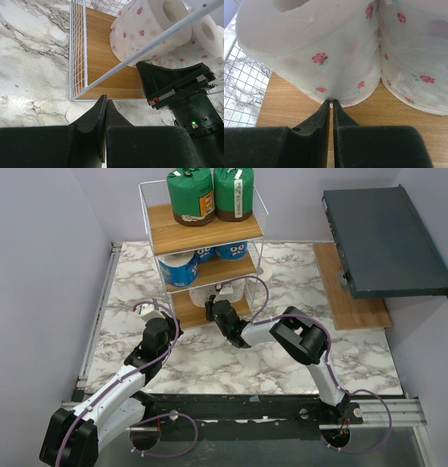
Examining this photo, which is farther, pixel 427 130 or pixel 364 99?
pixel 364 99

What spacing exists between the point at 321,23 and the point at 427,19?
5.0 centimetres

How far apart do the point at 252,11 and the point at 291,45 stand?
0.048 m

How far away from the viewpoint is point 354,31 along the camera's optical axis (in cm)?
7.6

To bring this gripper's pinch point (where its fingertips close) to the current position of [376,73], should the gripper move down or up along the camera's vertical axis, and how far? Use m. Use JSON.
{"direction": "up", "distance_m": 0.031}

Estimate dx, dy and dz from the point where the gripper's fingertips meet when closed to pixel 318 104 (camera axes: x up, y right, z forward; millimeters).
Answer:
(-7, -18, 34)

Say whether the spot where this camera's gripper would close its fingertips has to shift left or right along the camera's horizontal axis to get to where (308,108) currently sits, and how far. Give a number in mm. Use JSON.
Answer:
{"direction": "left", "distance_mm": 33}

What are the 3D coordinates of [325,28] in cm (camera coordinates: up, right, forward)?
(2.8, -0.6, 6.8)

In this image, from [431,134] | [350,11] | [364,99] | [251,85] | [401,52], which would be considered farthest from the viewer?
[251,85]

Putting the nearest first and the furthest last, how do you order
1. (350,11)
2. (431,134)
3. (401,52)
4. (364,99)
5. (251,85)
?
(350,11)
(401,52)
(431,134)
(364,99)
(251,85)

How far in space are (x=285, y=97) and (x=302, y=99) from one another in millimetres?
30

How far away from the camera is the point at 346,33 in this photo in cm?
7.4

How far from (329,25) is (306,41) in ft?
0.046

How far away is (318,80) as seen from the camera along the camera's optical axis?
10.4 cm

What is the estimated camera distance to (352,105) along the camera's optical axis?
0.167m

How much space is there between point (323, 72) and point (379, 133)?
0.068 meters

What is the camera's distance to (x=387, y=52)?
10.7cm

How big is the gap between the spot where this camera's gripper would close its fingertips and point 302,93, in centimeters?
6.7

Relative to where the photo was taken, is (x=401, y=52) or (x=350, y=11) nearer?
(x=350, y=11)

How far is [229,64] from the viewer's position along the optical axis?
11.09 inches

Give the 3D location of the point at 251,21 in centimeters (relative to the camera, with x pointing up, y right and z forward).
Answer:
(4.1, -5.5, 8.7)

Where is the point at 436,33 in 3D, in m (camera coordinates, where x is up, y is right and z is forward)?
(0.025, 0.048, 0.066)

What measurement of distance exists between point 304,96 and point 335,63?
11.9 cm

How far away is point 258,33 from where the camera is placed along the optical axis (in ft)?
0.267

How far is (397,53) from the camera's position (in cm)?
9.4

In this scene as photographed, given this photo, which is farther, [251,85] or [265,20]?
[251,85]

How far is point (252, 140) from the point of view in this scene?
1.25 inches
